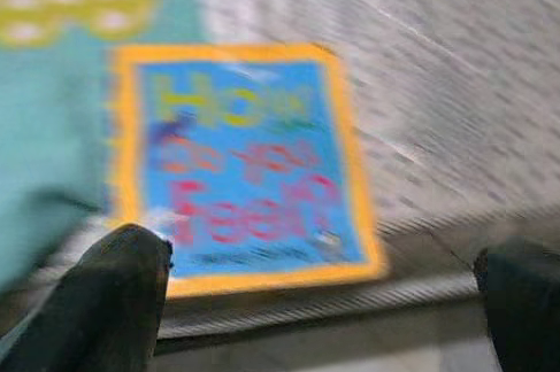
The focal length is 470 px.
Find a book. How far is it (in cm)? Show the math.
Position in the image: (246, 167)
Edges: (118, 175), (360, 154)
Size in pixels = sqrt((360 - 118)**2 + (175 - 154)**2) = 243 px
Actual size ~ 15.2 cm
Distance = focal length * actual size / size in pixels = 470 * 15.2 / 243 = 29.4 cm
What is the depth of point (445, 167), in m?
0.33
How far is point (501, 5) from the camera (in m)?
0.37
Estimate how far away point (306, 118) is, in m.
0.31
